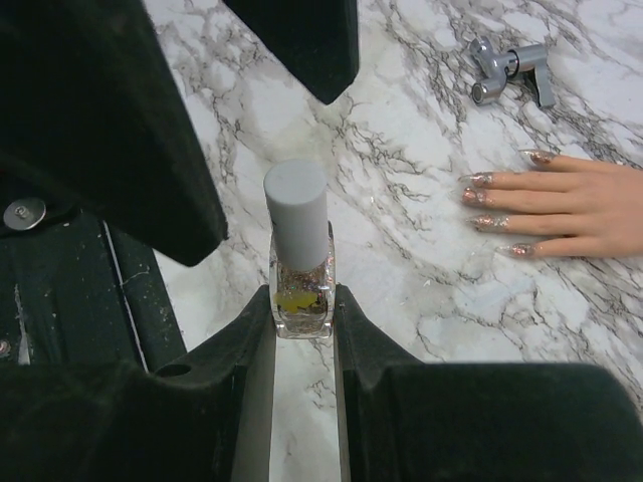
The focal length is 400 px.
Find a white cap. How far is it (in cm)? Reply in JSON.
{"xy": [295, 183], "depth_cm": 9.6}
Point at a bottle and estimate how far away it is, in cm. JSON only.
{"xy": [302, 246], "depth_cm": 10.5}
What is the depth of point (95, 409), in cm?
3.2
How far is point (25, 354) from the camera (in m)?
0.253
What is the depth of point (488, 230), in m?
0.308
